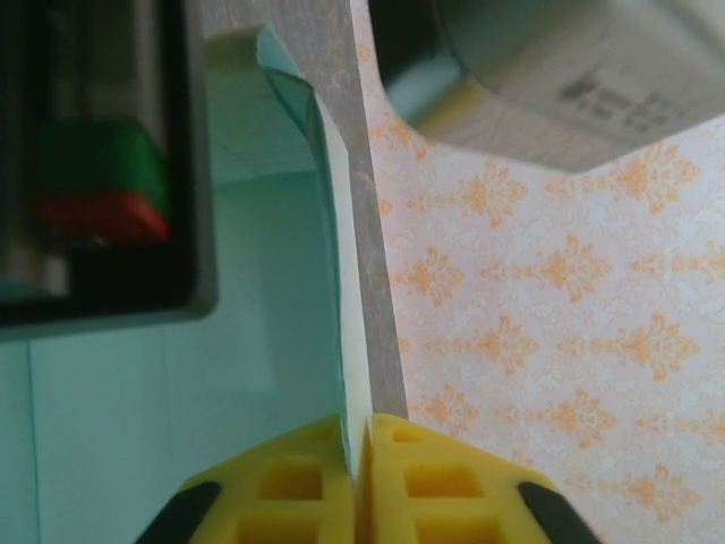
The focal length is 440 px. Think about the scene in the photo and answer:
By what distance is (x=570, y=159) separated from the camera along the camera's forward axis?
6.4 centimetres

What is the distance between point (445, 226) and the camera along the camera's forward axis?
16.20 inches

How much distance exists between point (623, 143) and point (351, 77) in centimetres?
34.3

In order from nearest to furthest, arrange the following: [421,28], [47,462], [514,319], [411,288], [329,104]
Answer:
[421,28] → [47,462] → [329,104] → [514,319] → [411,288]

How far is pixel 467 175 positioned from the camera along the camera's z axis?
0.393m

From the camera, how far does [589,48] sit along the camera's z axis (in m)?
0.043

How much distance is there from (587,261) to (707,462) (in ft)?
0.656

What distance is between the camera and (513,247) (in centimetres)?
39.3

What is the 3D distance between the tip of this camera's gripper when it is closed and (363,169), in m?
0.308

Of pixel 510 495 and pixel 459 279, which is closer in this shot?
pixel 510 495

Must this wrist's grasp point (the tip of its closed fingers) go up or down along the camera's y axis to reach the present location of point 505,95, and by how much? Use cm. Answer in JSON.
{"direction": "up", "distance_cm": 5.3}

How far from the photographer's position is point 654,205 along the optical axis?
1.131ft

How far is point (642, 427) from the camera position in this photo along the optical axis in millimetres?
387

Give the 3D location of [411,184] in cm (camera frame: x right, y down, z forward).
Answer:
(4.2, -7.8, 41.3)

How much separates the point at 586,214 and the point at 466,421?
0.233 m

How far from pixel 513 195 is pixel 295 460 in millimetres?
353

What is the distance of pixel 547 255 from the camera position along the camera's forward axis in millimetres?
384

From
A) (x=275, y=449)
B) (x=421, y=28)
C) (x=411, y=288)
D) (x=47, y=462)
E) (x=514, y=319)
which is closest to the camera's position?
(x=421, y=28)

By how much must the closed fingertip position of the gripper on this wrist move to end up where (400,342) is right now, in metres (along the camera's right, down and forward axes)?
(0.034, 0.042, 0.364)

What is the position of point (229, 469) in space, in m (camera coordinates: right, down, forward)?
(-0.021, 0.031, 0.068)

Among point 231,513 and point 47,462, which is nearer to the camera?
point 231,513

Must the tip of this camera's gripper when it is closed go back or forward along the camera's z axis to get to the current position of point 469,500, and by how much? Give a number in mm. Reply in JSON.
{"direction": "back", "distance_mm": 33}

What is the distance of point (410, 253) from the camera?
43.1 cm

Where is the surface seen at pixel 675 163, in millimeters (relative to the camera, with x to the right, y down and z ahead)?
(234, -79, 333)

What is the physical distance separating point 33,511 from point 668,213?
0.415m

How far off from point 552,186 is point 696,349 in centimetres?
17.6

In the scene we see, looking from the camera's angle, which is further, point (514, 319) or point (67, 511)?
point (514, 319)
